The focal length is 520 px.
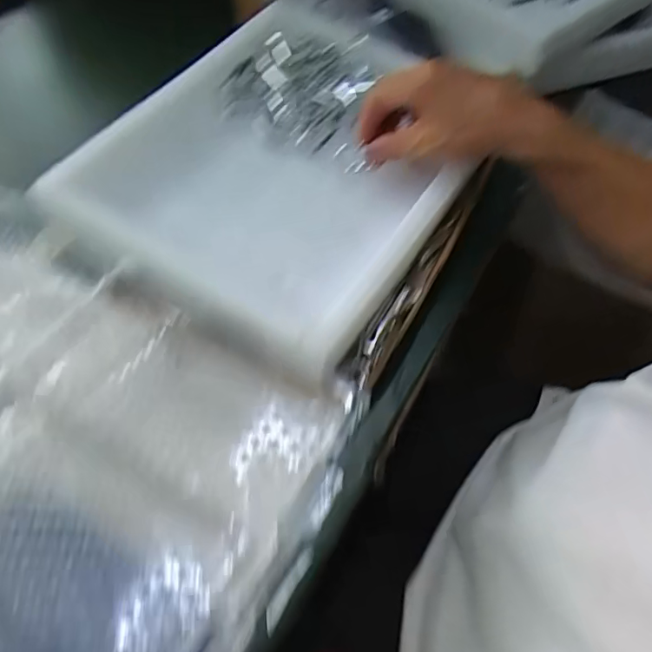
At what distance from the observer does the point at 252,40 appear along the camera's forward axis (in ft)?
1.66

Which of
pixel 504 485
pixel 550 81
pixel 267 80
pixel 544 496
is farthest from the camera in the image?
pixel 550 81

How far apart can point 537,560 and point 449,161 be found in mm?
295

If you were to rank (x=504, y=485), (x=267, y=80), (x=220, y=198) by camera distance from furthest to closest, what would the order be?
1. (x=267, y=80)
2. (x=220, y=198)
3. (x=504, y=485)

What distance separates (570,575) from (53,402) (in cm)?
34.7

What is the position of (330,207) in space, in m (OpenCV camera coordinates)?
(0.003, -0.105, 0.467)

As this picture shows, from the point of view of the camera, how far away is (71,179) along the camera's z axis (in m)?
0.41

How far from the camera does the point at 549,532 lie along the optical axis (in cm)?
32.2

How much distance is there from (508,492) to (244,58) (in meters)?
0.45

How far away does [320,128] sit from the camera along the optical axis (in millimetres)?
487

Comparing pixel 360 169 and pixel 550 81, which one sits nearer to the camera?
pixel 360 169

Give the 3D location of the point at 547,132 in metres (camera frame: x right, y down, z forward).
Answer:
(0.165, -0.145, 0.398)

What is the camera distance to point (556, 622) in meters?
0.31

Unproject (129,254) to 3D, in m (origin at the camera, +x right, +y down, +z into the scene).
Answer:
(-0.162, -0.059, 0.428)

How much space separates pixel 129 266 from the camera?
16.97 inches

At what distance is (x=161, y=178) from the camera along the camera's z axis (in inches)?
16.81

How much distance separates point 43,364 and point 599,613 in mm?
424

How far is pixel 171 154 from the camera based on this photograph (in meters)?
0.43

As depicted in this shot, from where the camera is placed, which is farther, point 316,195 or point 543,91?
point 543,91

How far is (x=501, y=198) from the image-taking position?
1.729ft

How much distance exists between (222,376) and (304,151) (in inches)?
8.67

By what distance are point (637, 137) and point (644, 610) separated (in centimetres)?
98.3

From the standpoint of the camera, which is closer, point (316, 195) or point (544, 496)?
point (544, 496)
